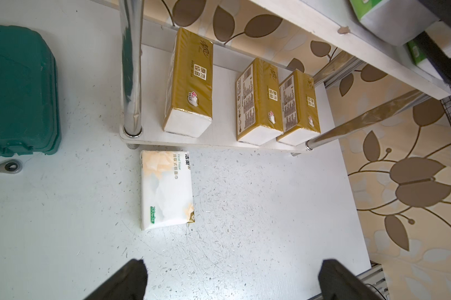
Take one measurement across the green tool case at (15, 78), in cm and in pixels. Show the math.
Actual size ≈ 18.9 cm
Opposite edges: (15, 26), (15, 153)
Apparent size = 153 − 26 = 127 px
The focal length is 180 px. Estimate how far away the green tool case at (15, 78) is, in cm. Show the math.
Distance = focal length × actual size / apparent size = 180 × 18.9 / 127 = 26.8 cm
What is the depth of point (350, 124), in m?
0.436
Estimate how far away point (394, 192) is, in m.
0.638
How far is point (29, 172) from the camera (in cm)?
29.6
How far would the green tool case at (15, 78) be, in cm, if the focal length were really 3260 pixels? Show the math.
Distance = focal length × actual size / apparent size = 3260 × 18.9 / 127 = 485.1 cm
